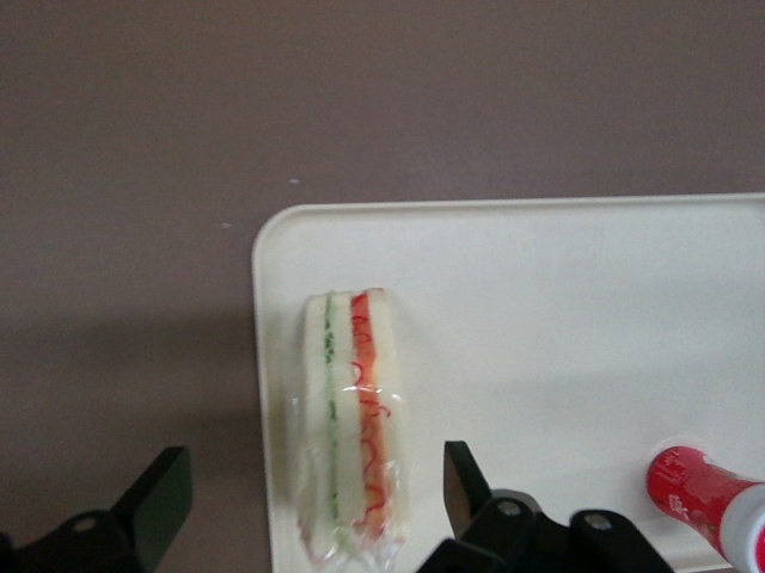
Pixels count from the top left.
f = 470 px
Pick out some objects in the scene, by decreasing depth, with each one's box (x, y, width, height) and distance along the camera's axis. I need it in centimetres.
- white tray: [253, 195, 512, 378]; 30.7 cm
- red bottle: [647, 446, 118, 127]; 25.9 cm
- wrapped sandwich: [295, 289, 114, 283]; 21.7 cm

